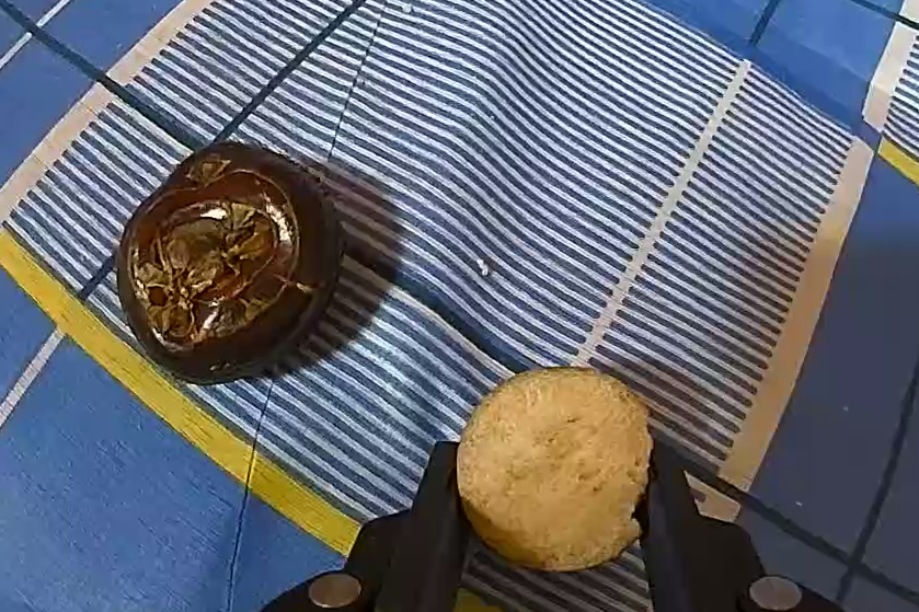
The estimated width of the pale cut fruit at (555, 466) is 31 millimeters.
